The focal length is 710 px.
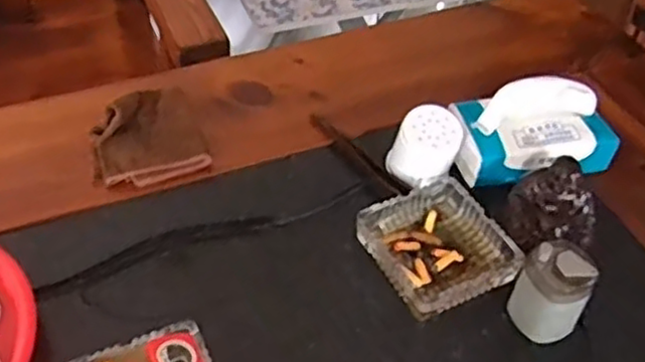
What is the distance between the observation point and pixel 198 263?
0.705 meters

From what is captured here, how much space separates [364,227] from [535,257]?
0.160 m

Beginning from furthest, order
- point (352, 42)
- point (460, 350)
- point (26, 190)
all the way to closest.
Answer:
point (352, 42) → point (26, 190) → point (460, 350)

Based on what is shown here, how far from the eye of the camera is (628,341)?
664 mm

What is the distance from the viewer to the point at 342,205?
0.767 meters

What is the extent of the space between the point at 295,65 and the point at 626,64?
0.426 meters

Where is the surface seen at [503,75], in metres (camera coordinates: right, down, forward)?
(0.218, -0.128, 0.872)

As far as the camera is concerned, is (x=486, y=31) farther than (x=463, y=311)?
Yes

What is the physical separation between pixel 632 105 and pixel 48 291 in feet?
2.289

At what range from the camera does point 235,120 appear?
0.821m

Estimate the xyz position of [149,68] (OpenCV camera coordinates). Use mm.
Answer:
(-354, -229, 1425)

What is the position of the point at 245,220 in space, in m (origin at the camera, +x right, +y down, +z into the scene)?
(-0.082, 0.041, 0.747)

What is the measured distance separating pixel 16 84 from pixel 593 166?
1.090 m

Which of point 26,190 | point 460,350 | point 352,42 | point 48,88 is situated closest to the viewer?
point 460,350

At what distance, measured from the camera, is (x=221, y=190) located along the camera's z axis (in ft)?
2.497

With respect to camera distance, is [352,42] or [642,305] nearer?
[642,305]

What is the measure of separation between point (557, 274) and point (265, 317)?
262 mm

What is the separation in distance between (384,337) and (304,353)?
7.5 centimetres

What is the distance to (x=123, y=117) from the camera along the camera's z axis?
2.513 ft

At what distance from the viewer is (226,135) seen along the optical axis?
2.626ft

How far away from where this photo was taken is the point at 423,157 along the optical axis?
0.739m

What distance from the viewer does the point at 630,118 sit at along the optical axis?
84.3cm

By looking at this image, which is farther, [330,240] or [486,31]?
[486,31]
